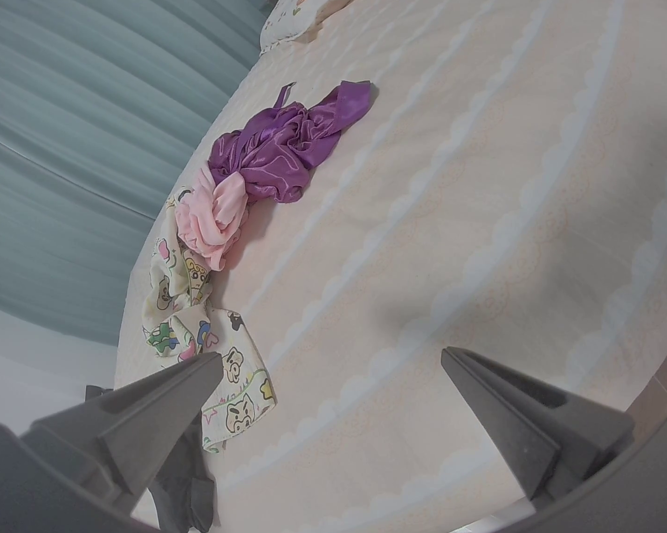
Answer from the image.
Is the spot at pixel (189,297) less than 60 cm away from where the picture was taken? yes
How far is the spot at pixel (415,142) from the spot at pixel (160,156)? 165.6 cm
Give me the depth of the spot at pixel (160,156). 121.2 cm
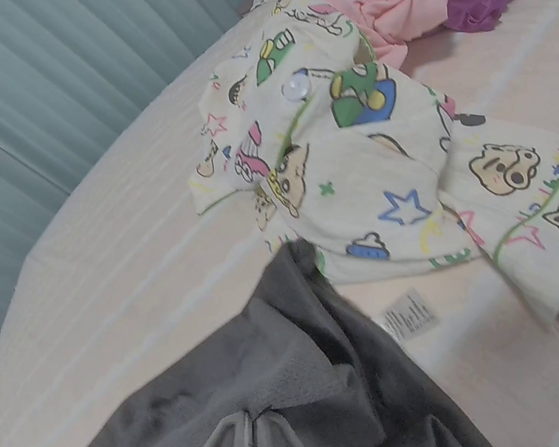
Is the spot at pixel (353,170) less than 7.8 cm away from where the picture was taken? no
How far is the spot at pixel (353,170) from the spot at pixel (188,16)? 159.6 cm
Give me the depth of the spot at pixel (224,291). 21.1 cm
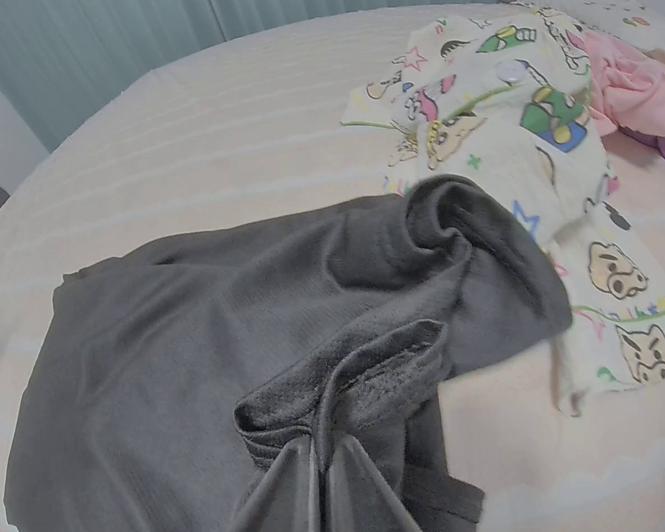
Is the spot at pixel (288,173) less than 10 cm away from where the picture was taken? no
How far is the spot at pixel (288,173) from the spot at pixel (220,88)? 38.3 cm
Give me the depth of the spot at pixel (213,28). 115.4 cm
